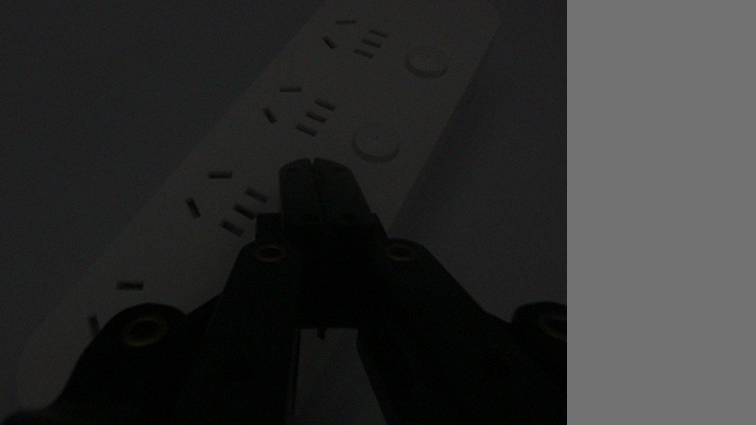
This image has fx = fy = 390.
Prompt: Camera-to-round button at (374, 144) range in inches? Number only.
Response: 5

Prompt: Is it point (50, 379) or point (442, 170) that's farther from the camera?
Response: point (442, 170)

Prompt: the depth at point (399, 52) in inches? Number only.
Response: 6

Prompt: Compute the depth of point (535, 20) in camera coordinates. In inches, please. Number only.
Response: 8

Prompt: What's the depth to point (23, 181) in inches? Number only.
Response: 7

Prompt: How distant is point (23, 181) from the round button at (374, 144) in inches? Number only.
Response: 6

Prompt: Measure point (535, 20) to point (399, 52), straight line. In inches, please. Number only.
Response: 4

